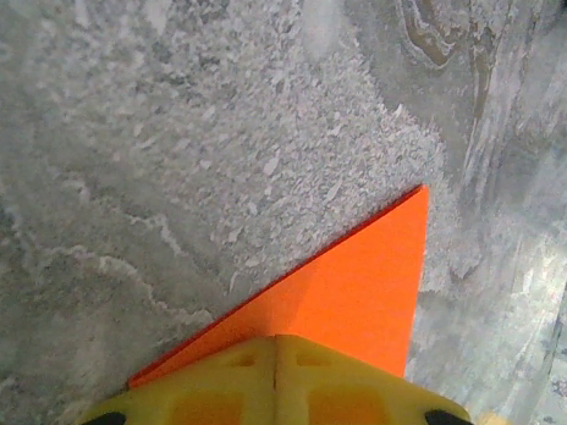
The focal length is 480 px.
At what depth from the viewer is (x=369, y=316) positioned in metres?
0.133

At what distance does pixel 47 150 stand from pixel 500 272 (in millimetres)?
252

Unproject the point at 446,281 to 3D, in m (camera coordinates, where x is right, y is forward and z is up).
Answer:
(0.062, 0.185, -0.026)

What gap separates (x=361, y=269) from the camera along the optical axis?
0.120 meters

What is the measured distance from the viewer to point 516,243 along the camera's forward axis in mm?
270

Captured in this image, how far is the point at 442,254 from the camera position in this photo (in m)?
0.173

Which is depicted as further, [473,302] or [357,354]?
[473,302]

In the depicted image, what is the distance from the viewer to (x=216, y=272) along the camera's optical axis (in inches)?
3.15

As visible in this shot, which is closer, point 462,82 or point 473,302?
point 462,82

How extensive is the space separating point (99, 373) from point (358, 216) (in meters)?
0.068

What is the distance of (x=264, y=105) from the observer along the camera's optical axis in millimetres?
78

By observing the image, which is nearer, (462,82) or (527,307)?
(462,82)

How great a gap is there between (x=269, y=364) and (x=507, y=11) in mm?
145

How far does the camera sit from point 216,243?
78mm

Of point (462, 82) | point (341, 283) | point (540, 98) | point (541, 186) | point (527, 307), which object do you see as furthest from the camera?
point (527, 307)

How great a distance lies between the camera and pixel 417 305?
16.6 cm

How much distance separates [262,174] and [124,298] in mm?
30

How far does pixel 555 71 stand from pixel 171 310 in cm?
23.9

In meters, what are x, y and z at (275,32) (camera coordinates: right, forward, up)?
(-0.001, 0.075, 0.029)

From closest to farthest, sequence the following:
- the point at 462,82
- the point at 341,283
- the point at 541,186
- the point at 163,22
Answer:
the point at 163,22
the point at 341,283
the point at 462,82
the point at 541,186

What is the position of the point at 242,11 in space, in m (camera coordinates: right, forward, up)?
(-0.006, 0.068, 0.029)

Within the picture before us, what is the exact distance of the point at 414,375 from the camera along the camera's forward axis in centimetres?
18.5

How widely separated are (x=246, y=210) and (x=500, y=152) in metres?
0.152
